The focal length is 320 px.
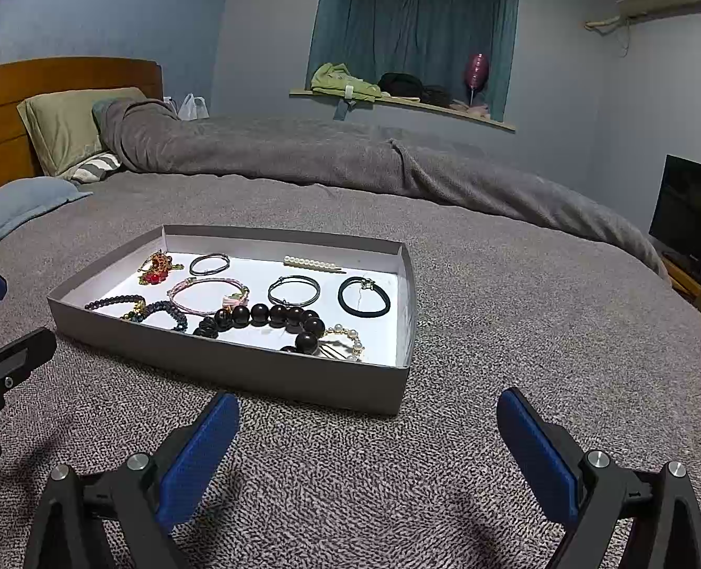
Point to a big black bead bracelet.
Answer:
(264, 318)

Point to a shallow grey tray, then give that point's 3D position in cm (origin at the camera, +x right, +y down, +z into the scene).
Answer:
(243, 362), at (-5.8, 4.1, 16.3)

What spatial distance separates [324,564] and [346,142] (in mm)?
837

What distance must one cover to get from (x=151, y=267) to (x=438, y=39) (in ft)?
9.723

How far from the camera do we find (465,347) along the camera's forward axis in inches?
8.88

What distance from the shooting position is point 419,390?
0.185 metres

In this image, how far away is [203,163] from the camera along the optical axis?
30.71 inches

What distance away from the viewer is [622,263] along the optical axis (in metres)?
0.507

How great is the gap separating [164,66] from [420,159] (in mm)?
1809

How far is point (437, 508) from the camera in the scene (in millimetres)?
113

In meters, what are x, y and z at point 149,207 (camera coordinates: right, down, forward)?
(-0.390, -0.154, 0.527)

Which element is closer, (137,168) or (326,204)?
(326,204)

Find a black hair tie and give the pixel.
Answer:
[364,297]

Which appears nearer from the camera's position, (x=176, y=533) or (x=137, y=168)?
(x=176, y=533)

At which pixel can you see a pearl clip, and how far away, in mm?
(311, 263), 329 mm

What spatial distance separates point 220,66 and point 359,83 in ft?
3.587

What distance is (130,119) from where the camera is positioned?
32.75 inches

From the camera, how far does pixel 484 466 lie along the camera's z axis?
132 millimetres

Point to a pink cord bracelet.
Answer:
[207, 294]

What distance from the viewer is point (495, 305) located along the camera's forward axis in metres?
0.291

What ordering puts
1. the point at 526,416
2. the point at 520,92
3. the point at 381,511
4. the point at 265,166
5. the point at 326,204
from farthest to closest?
the point at 520,92
the point at 265,166
the point at 326,204
the point at 381,511
the point at 526,416

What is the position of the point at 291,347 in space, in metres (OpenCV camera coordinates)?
(-0.039, 0.042, 0.209)
